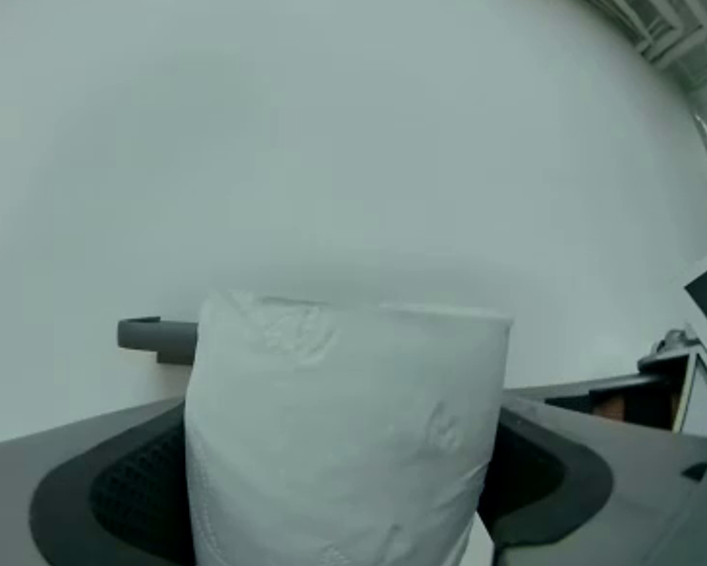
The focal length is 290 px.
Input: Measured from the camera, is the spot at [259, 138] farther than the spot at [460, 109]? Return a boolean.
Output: False
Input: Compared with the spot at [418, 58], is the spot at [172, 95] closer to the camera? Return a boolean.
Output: True
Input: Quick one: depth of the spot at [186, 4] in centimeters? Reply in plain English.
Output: From where the picture was taken, the spot at [186, 4] is about 32.6 cm away.
